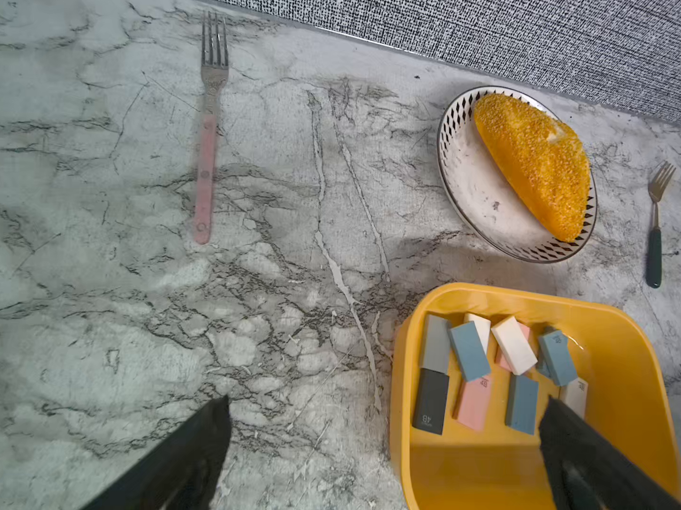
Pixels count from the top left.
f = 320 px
Query: To get the tool pointing straight at the pink-handled fork, which way do I go and by how much in centimetres? No need to be exact. Answer in a sentence.
Result: It needs 15 cm to the left and 2 cm up.
Query: If the hand keeps moving straight where it points, how far until the fingertips are level with the pink-handled fork in centimetres? No need to be exact. Answer in a sentence.
Result: It's 22 cm.
